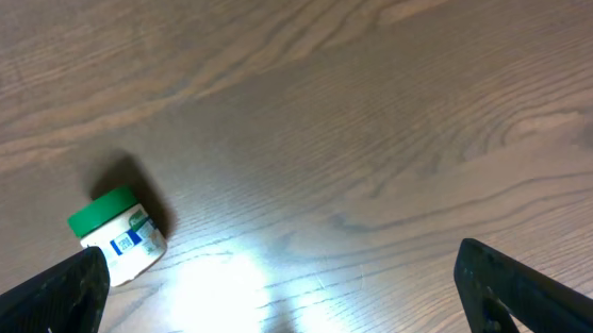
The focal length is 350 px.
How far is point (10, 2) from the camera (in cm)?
37.1
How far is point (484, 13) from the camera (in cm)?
39.2
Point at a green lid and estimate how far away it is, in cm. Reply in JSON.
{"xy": [87, 219], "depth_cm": 32.5}
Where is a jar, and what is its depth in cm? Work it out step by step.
Location: (113, 227)
Edges: (94, 201), (143, 270)
Apparent size = sqrt((143 - 94)**2 + (270 - 201)**2) = 85 px
Actual size ~ 8.2 cm
Distance = focal length * actual size / apparent size = 350 * 8.2 / 85 = 33.8 cm
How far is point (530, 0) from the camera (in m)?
0.394
